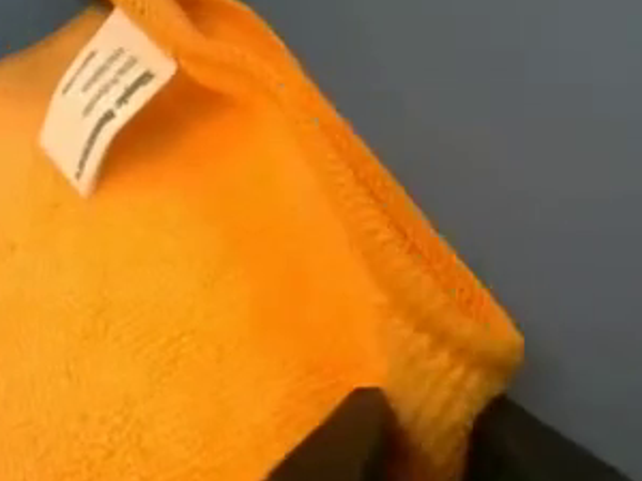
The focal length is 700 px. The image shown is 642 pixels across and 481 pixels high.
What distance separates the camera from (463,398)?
104 mm

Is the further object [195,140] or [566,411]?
[195,140]

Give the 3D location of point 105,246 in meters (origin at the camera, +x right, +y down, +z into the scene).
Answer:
(-0.045, 0.002, 0.150)

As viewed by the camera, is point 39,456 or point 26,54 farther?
point 26,54

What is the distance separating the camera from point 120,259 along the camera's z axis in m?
0.15

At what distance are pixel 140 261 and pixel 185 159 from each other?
2.5cm

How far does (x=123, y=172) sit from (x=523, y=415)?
0.342ft

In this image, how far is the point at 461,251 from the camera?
133 millimetres

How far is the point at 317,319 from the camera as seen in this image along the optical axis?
0.13 m

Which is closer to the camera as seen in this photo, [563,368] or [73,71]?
[563,368]

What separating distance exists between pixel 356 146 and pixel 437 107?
0.03 m

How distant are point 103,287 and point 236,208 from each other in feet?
0.10

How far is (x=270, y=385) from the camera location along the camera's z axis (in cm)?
12.5

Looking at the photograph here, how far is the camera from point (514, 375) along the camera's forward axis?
114mm

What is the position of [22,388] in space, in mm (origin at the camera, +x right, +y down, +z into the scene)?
(-59, 30, 139)

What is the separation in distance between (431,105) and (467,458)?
0.277ft

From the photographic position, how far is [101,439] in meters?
0.13

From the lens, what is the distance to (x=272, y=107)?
145 mm

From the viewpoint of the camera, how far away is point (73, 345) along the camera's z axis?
0.14 m

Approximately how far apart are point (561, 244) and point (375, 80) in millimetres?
61

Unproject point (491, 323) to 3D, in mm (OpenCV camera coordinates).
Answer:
(29, 14, 115)
